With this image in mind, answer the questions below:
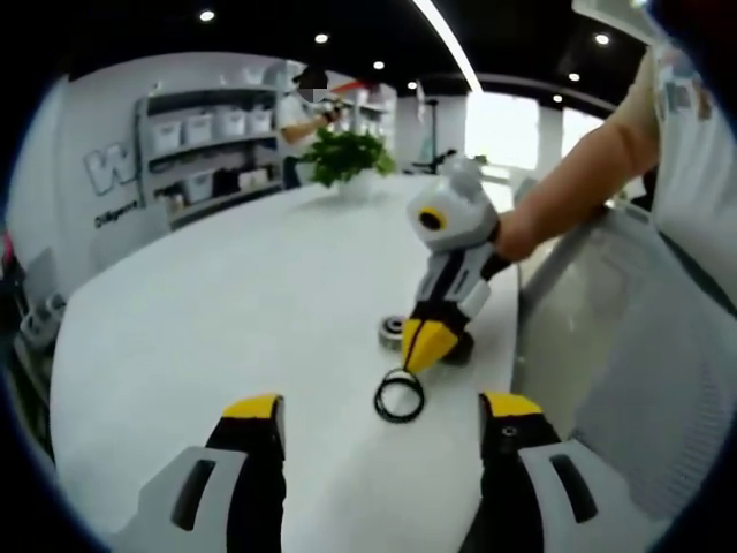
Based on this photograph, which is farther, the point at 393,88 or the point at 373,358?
the point at 393,88

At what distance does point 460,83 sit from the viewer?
3559mm

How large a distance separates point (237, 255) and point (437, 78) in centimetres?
549.5

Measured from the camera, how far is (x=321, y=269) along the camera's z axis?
0.44m

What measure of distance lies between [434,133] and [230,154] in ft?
6.91

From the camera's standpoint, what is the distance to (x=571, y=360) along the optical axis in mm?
202

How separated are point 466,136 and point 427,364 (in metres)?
5.17

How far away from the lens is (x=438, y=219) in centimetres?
21.4

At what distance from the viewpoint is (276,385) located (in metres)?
0.22

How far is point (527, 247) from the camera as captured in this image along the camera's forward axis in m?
0.23

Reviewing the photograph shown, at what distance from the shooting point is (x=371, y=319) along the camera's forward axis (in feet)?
1.02

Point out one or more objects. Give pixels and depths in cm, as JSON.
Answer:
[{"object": "wheel", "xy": [393, 331], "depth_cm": 26.3}]

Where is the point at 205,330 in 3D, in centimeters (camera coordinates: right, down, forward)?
(-24.5, 6.8, 28.5)

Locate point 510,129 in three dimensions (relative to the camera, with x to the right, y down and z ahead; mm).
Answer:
(2625, -2977, 3554)

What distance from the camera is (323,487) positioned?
0.13 meters

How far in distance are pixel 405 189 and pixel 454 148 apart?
4076 mm

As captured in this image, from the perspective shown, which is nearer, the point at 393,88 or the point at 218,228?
the point at 218,228
